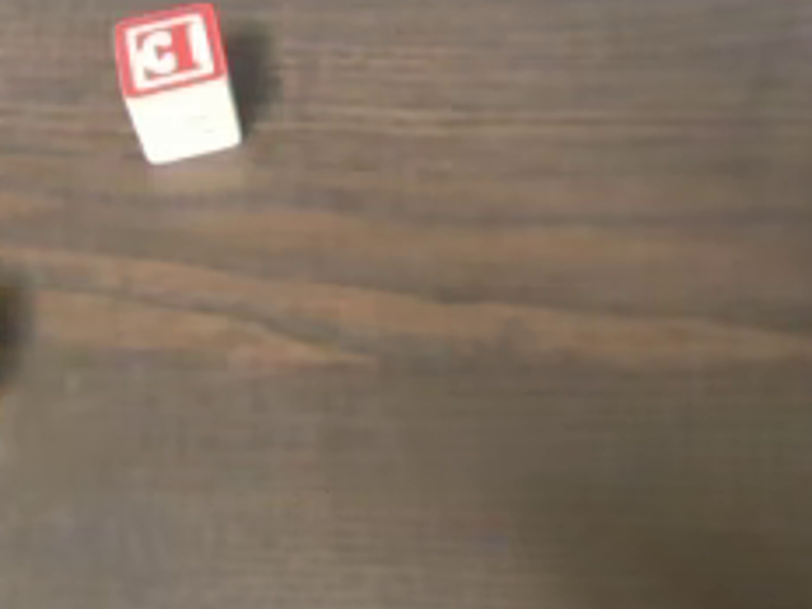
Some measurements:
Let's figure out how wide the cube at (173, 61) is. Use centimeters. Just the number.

3.1

